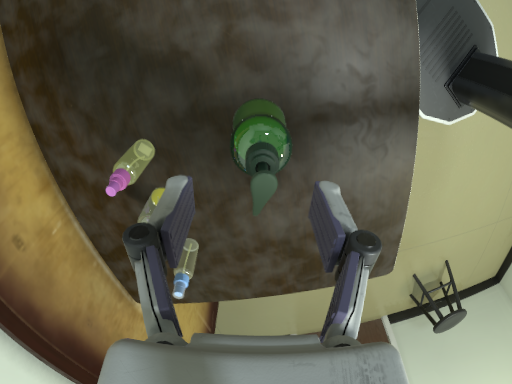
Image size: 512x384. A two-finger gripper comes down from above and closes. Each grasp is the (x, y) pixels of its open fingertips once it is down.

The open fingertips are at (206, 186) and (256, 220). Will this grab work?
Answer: No

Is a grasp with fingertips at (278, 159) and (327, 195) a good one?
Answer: No

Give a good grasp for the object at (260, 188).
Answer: [[238, 178], [287, 179]]

